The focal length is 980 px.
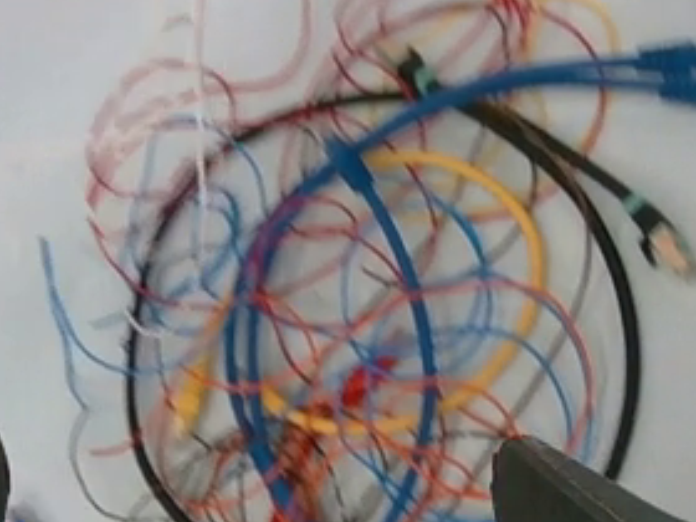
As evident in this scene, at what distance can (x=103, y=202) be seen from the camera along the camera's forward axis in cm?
59.1

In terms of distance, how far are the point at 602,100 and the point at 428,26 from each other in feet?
0.362

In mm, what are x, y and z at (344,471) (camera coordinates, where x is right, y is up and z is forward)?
(-2, -95, 436)

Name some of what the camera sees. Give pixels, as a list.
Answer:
- cables (393, 316)

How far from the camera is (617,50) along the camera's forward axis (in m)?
0.470

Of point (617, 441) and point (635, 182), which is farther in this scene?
point (635, 182)

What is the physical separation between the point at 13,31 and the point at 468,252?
1.395ft

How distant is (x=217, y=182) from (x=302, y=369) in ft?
0.452

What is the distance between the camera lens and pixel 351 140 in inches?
18.92

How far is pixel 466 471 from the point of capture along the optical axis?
0.407 metres

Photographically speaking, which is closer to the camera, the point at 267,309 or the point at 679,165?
the point at 679,165

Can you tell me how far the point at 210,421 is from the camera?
0.483 metres

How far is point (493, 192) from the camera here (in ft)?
1.525

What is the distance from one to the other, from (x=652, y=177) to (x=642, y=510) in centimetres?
34.6

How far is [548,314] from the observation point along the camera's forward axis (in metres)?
0.428

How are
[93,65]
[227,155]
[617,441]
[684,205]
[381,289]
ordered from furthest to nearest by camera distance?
[93,65], [227,155], [381,289], [684,205], [617,441]

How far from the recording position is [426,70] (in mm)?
501

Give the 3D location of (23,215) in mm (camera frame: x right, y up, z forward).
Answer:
(-211, 30, 621)
